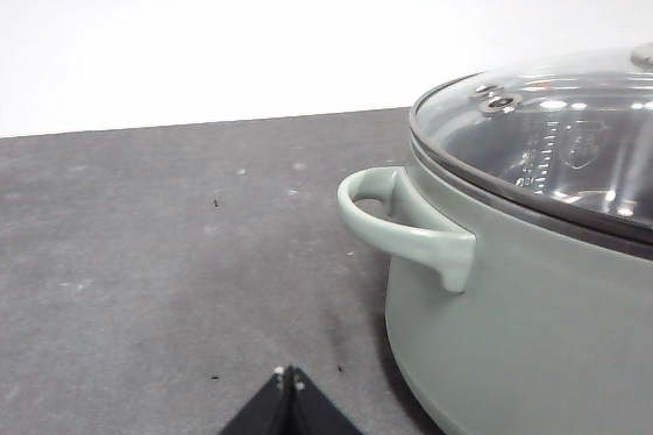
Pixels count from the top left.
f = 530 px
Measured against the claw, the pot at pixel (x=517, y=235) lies right.
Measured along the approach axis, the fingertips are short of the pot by six centimetres.
